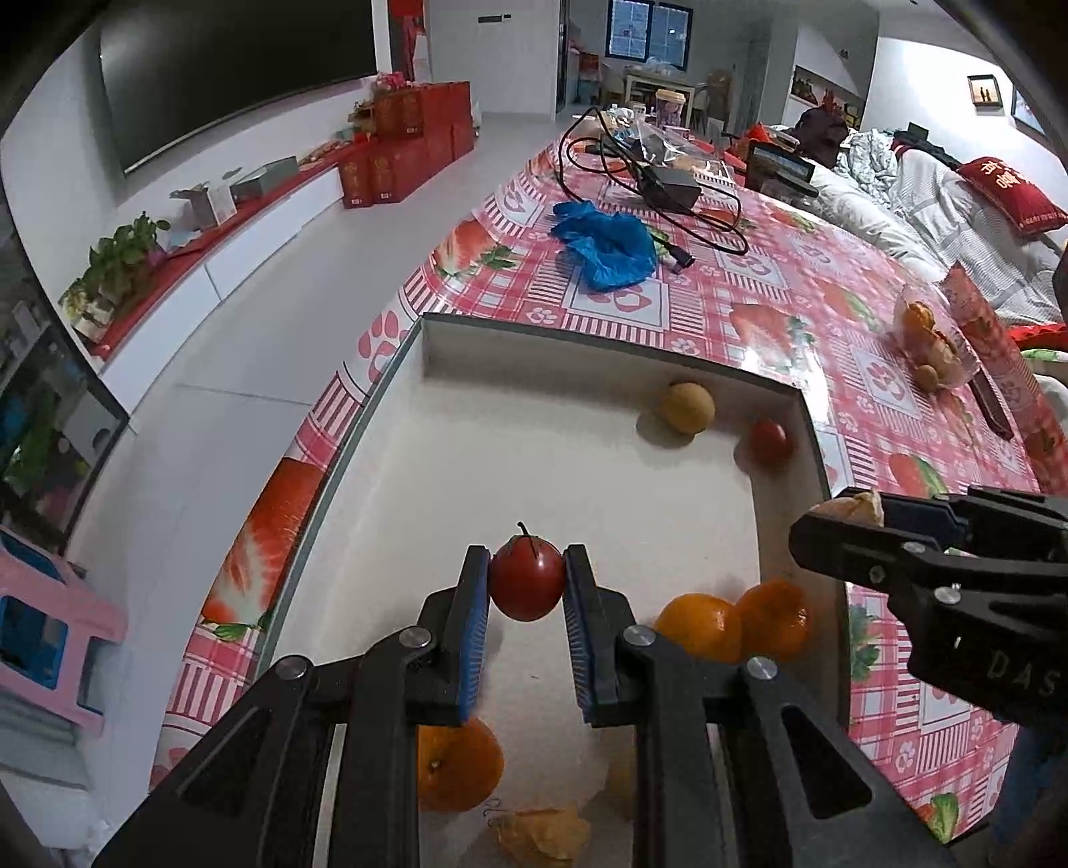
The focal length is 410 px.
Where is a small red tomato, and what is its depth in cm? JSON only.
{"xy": [528, 579], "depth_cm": 10.7}
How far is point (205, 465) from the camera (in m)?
0.84
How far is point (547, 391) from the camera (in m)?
0.21
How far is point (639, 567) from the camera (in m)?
0.16
